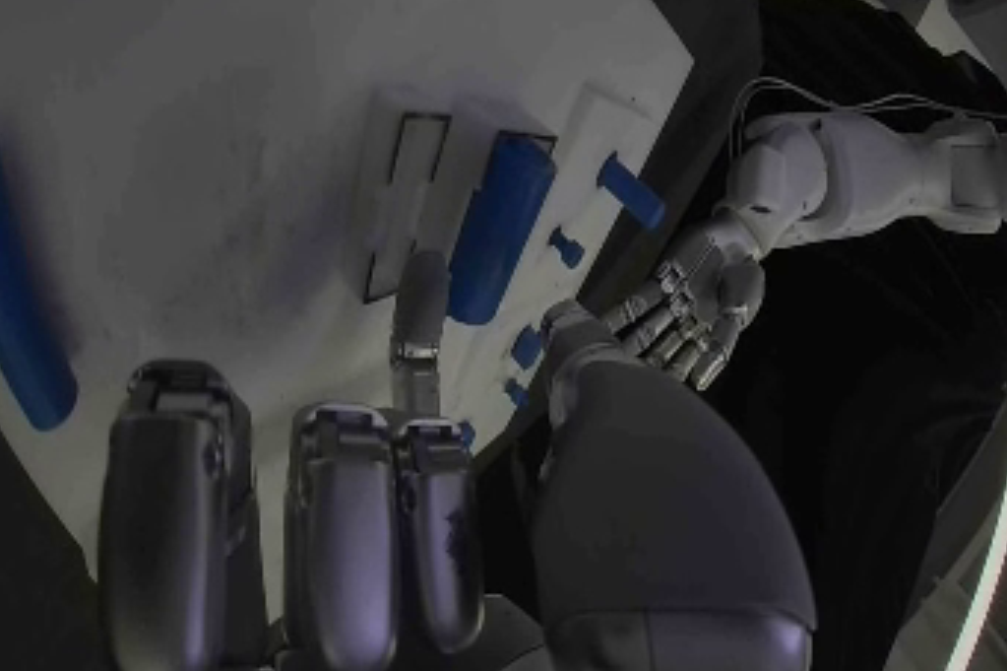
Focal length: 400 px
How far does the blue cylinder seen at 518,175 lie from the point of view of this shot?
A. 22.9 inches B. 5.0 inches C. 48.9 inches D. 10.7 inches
B. 5.0 inches
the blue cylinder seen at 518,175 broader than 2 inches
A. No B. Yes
A. No
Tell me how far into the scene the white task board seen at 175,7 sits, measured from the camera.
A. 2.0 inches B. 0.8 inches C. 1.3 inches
A. 2.0 inches
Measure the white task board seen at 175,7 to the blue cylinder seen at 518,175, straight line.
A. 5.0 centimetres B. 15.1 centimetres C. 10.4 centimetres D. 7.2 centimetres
C. 10.4 centimetres
